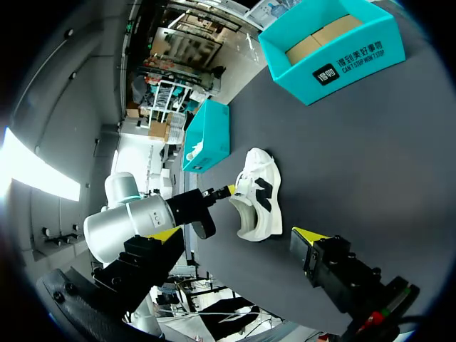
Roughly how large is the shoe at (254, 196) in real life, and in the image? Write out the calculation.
Actual span: about 28.3 cm
Edges: (253, 147), (256, 241)
Span in pixels = sqrt((256 - 253)^2 + (241 - 147)^2) = 94 px
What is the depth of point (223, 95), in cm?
282.8
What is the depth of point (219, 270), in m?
0.678
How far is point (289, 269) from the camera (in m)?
0.350
